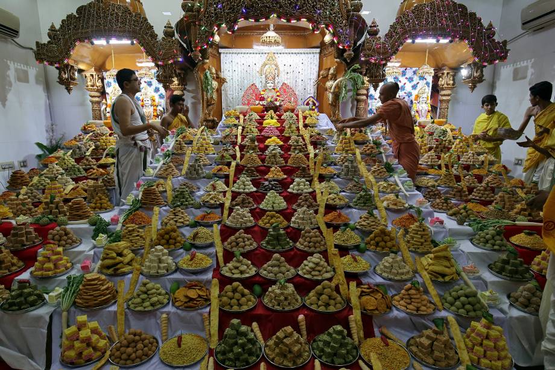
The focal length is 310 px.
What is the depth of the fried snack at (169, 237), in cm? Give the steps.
Edges: (154, 240), (184, 240)
Actual span ≈ 31.3 cm
Apparent span = 184 - 154 = 30 px
Distance from the camera = focal length · actual span / apparent span = 310 · 31.3 / 30 = 323.4 cm
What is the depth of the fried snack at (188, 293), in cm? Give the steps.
Edges: (171, 295), (210, 295)
Actual span ≈ 32.2 cm
Apparent span = 210 - 171 = 39 px
Distance from the camera = focal length · actual span / apparent span = 310 · 32.2 / 39 = 255.9 cm
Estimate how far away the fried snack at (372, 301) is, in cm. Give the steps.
Edges: (358, 299), (390, 299)
Actual span ≈ 25.7 cm
Apparent span = 390 - 358 = 32 px
Distance from the camera = focal length · actual span / apparent span = 310 · 25.7 / 32 = 249.0 cm
